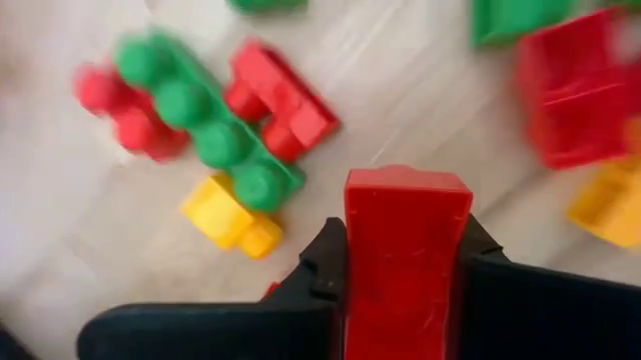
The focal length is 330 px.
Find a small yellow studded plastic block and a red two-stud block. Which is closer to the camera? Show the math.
Small yellow studded plastic block: at (238, 228), depth ≈ 19.2 cm
Red two-stud block: at (267, 90), depth ≈ 17.2 cm
Compare the depths: 17.2 < 19.2
Closer: red two-stud block
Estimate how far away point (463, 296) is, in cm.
6.2
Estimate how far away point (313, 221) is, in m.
0.216
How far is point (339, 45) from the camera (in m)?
0.190
